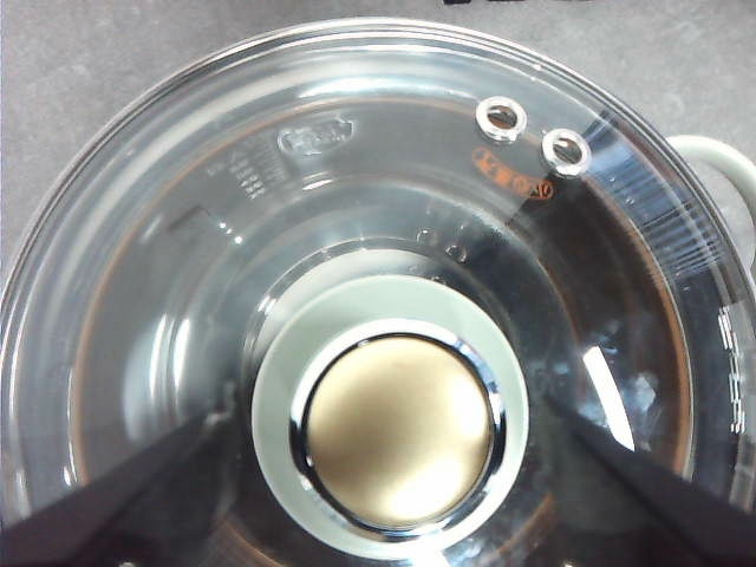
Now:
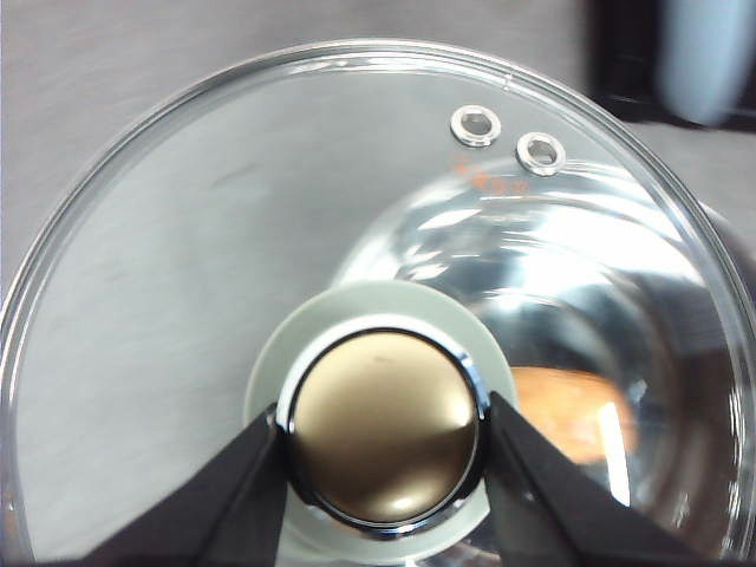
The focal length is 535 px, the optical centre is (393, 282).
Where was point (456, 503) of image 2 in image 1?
moved
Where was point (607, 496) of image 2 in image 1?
on the gripper
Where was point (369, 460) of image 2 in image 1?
moved
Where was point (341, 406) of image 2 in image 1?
moved
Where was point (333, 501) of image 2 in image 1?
moved
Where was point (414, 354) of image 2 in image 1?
moved
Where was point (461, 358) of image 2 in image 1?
moved
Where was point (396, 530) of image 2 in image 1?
moved
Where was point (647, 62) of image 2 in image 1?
out of view
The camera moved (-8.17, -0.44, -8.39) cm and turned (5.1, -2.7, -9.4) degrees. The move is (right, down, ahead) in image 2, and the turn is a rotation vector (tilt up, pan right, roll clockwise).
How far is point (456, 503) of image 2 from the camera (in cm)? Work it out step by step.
Same point in image 1: it moved, so can't triangulate
Depth ≈ 11.1 cm
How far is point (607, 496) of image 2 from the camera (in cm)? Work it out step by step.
Same point in image 1: it moves with the camera, so can't triangulate
Depth ≈ 8.3 cm
